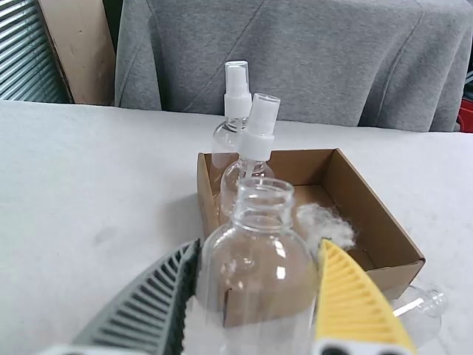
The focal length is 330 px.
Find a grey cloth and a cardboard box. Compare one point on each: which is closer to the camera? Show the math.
Grey cloth: at (295, 59), depth ≈ 44.0 cm
Cardboard box: at (370, 214), depth ≈ 30.3 cm
Comparison: 30.3 < 44.0
Answer: cardboard box
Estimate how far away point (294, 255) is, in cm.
11.2
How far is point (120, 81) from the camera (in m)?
0.498
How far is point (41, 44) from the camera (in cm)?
102.5
